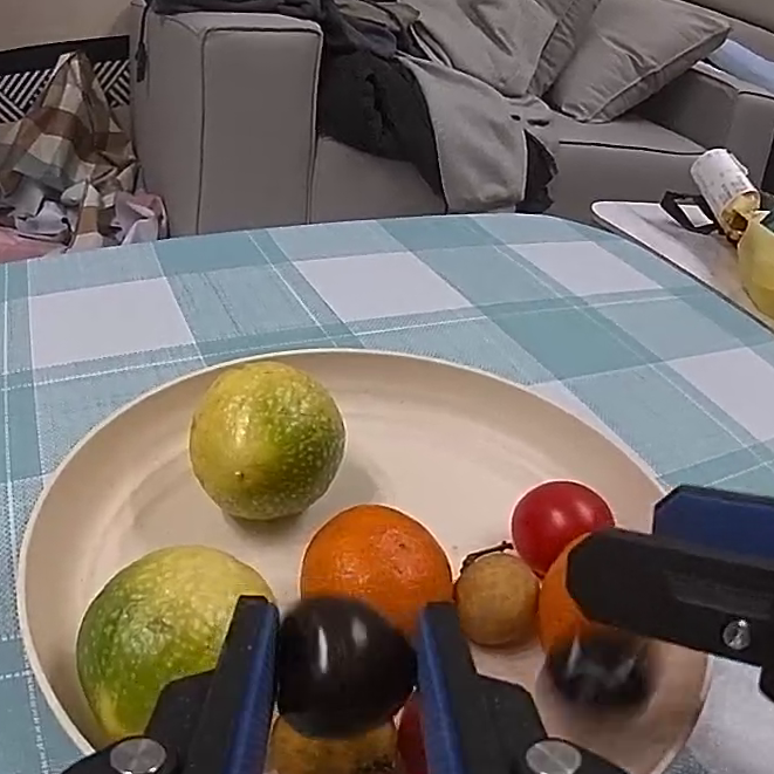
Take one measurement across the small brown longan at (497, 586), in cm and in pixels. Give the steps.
Real span ≈ 2.9 cm
Edges: (497, 546), (497, 650)
Apparent span = 650 - 546 = 104 px
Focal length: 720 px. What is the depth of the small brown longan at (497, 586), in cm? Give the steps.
Depth = focal length * real span / apparent span = 720 * 2.9 / 104 = 20.1 cm
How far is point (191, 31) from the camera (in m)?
0.891
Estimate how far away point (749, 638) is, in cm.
10.5
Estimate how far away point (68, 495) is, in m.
0.204
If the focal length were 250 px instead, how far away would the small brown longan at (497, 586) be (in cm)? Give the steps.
Depth = focal length * real span / apparent span = 250 * 2.9 / 104 = 7.0 cm
